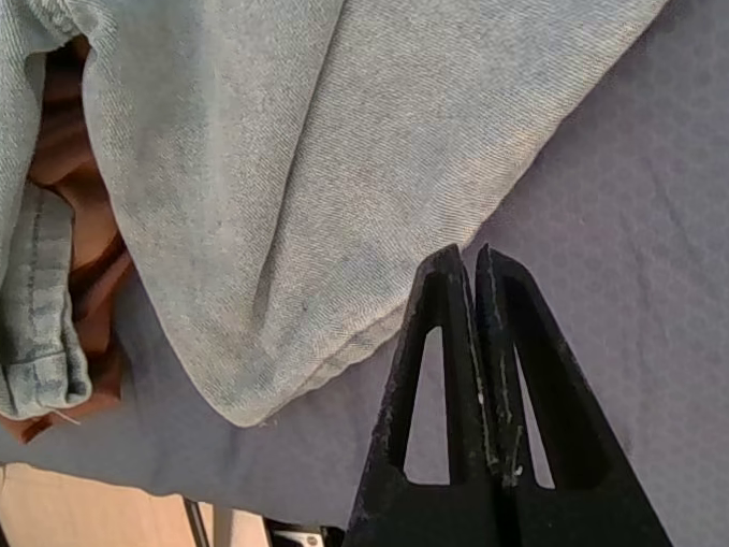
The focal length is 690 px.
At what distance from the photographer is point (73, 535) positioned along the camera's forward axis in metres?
1.40

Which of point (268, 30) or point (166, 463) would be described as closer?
point (268, 30)

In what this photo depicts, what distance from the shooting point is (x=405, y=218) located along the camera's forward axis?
263 mm

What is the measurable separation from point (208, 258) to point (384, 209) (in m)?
0.08

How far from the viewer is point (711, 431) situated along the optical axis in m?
0.27

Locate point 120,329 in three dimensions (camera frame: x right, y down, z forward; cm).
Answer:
(-12.6, 2.9, 36.9)

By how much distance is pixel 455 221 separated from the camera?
255mm

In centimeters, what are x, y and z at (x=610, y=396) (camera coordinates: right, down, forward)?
(10.0, 4.9, 27.4)

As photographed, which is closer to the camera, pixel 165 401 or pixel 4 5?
pixel 4 5

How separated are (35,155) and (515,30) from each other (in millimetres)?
205

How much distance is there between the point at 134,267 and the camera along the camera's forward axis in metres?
0.35

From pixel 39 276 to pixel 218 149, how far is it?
11.3cm

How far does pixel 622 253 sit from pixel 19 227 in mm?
259

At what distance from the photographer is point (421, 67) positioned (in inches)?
9.99

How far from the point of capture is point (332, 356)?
29.6 centimetres

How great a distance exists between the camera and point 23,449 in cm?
45.3

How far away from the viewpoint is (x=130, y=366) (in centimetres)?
37.7

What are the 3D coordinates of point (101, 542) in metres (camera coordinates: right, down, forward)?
(-0.507, 0.520, 1.378)

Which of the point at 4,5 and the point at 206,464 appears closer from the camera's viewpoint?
the point at 4,5

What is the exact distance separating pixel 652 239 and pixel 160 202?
0.20m

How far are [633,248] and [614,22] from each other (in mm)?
87
